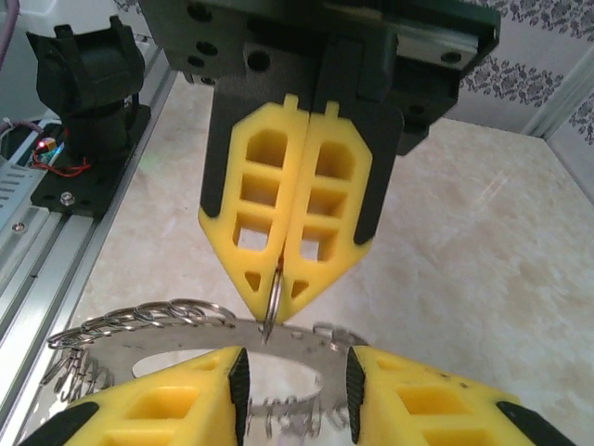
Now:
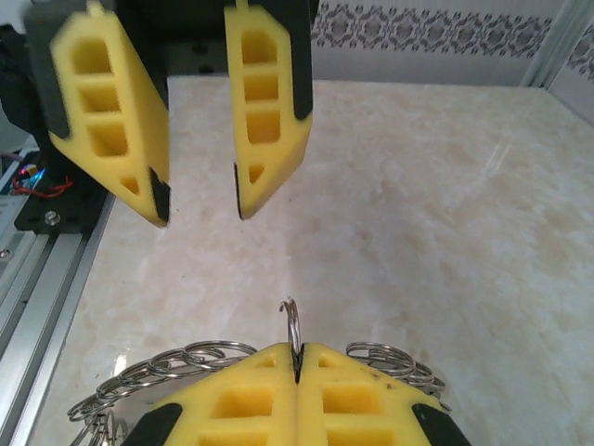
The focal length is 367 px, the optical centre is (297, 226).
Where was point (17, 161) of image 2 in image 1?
[36, 131]
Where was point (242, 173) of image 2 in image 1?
moved
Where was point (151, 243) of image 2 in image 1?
[158, 238]
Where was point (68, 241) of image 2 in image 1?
[79, 222]
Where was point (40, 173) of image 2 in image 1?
[58, 148]
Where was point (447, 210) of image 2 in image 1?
[433, 248]
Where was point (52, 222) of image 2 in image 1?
[67, 203]
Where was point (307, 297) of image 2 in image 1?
hidden
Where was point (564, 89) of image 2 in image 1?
[562, 144]
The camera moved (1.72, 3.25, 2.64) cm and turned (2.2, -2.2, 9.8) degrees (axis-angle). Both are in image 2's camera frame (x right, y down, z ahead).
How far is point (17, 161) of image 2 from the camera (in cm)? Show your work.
Same point in image 1: (36, 131)
Lens distortion: small
Without the rotation = (36, 131) rotated by (-2.2, 2.2, -9.8) degrees = (48, 191)
Disparity in x = 48 - 17 = 31 px
Pixels from centre = 48 - 297 = -249 px
Depth = (focal length * move right - pixels from centre * move ahead) / disparity = (367 * 1.72 - (-249) * 2.64) / 31 = (631.24 - (-657.36)) / 31 = 1288.6 / 31 = 41.6 cm
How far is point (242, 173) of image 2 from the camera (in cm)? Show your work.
Same point in image 1: it moved, so can't triangulate
Depth by eye: about 11.5 cm
